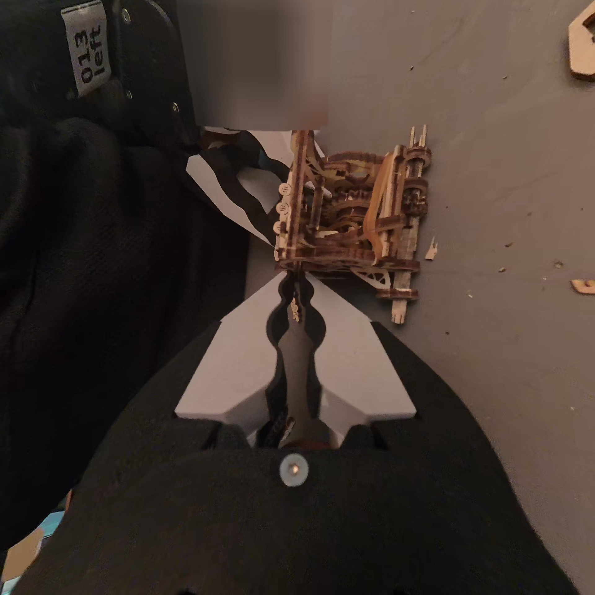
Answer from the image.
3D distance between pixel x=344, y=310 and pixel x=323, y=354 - 26 millimetres.
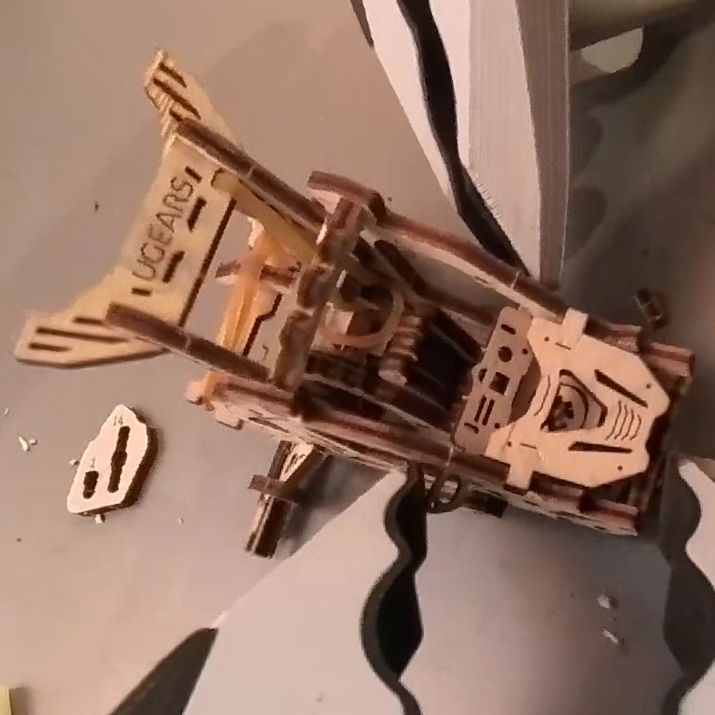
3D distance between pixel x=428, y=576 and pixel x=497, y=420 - 47 millimetres.
